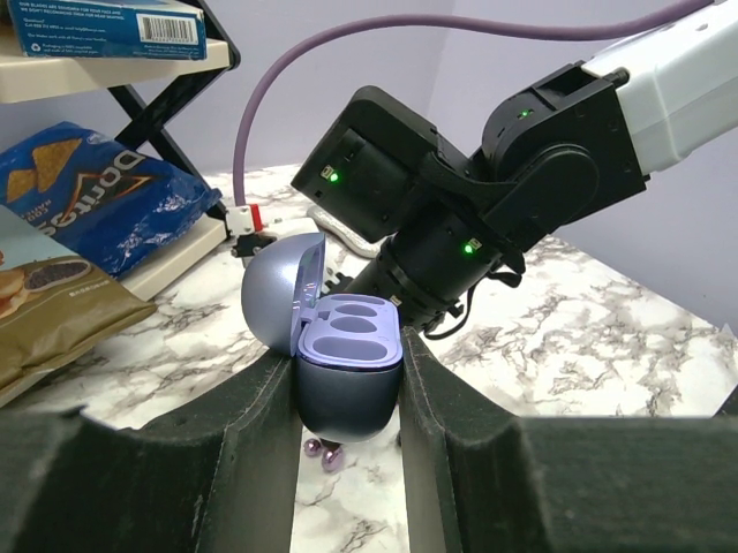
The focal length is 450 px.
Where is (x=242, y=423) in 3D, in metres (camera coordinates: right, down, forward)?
(-0.021, 0.023, 0.075)

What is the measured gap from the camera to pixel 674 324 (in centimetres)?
60.0

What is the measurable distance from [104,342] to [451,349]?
33.5cm

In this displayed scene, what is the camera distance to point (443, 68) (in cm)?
91.9

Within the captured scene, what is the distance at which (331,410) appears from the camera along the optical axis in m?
0.107

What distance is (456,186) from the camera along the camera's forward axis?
23.0 centimetres

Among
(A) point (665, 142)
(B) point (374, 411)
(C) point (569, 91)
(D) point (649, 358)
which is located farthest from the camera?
(D) point (649, 358)

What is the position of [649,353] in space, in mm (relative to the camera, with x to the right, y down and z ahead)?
(332, 85, 536)

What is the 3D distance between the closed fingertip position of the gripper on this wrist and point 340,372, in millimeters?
45

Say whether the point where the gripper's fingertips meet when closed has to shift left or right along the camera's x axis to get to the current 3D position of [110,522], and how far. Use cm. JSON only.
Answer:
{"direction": "left", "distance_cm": 1.9}

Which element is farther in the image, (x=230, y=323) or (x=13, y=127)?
(x=13, y=127)

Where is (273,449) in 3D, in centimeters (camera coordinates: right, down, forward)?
(-2.1, 3.5, 9.4)

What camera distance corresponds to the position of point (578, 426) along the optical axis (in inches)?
1.31

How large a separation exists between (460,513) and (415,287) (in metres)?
0.213

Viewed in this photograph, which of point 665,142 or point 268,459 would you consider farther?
point 665,142

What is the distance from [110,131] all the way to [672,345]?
0.788m

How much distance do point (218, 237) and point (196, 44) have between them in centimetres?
25.1

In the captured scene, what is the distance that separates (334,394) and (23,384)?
0.314m

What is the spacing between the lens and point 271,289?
0.106 metres

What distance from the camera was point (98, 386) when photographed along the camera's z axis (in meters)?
0.366

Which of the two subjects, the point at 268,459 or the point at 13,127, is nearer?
the point at 268,459

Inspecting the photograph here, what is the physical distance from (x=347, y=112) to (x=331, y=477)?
0.844ft

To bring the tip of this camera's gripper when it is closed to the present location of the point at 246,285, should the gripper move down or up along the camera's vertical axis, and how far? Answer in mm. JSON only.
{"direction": "up", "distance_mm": 18}

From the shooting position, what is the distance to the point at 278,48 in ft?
2.313

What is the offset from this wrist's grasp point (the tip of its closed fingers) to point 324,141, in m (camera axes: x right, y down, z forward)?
(-0.018, -0.091, 0.082)

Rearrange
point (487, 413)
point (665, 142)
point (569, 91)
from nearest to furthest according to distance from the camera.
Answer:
point (487, 413) → point (665, 142) → point (569, 91)

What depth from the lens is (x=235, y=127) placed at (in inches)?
28.86
